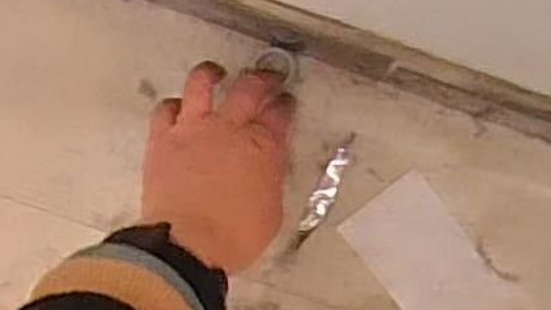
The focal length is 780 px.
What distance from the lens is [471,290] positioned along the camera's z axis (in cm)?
52.6

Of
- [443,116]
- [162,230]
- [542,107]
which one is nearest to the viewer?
[162,230]

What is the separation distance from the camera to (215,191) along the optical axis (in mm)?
415

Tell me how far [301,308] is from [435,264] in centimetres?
9.7

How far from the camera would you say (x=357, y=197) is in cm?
53.2

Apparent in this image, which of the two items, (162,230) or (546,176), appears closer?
(162,230)

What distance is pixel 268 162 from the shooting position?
0.44 meters

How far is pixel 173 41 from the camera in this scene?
0.54 meters

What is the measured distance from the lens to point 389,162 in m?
0.53

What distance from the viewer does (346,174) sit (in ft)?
1.75

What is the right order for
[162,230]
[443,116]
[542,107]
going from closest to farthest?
[162,230] < [542,107] < [443,116]

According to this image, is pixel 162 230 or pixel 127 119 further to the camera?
pixel 127 119

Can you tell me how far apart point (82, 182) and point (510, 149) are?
29.1cm

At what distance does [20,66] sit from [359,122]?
0.23 m

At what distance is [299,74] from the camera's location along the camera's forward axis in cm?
53.3

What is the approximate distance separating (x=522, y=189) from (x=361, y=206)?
0.11m

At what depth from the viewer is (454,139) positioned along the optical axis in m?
0.53

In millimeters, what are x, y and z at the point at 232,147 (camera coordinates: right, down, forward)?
(-23, -4, 429)

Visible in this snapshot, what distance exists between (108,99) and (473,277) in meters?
0.28

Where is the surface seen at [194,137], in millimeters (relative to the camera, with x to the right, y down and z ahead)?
(-44, -9, 436)

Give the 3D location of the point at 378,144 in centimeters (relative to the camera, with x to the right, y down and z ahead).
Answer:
(7.0, -0.7, 53.0)

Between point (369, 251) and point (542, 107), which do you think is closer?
point (542, 107)

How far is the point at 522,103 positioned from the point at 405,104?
0.373 feet
